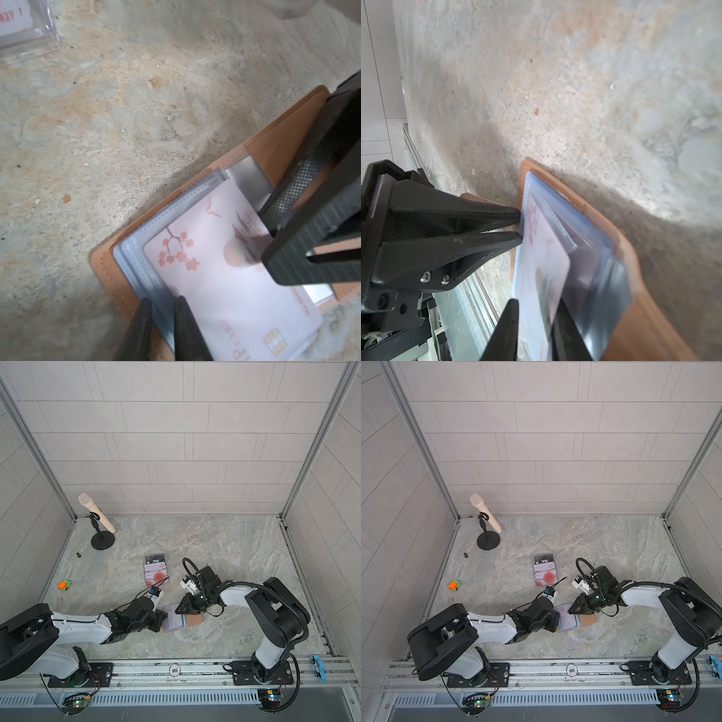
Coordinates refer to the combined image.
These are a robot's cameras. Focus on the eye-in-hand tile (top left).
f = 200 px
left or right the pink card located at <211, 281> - Right.
